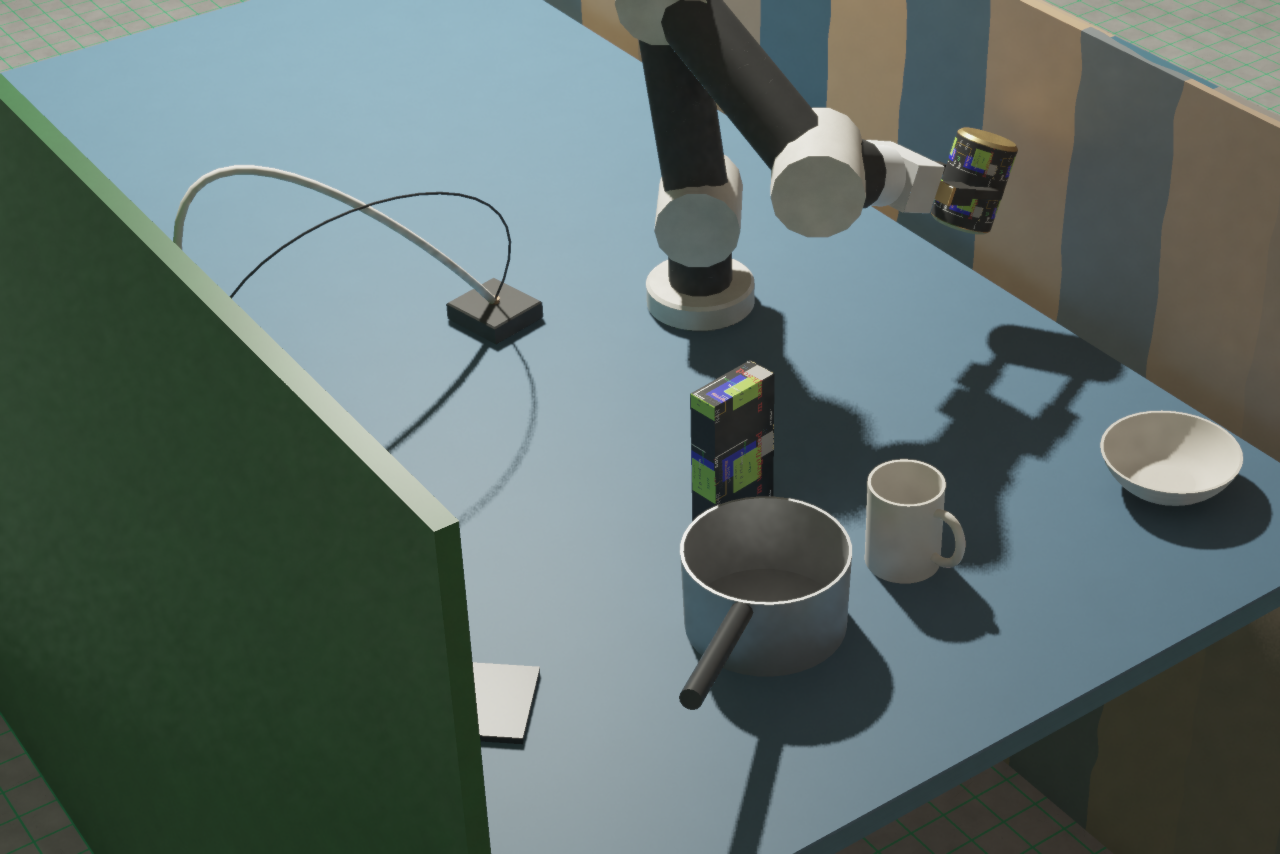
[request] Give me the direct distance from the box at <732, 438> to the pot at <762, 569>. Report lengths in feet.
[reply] approx 0.5 feet
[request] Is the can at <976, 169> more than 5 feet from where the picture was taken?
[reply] yes
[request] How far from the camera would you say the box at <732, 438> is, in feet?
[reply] Looks like 7.4 feet.
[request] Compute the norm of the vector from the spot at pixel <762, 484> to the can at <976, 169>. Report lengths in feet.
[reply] Roughly 1.6 feet in a straight line.
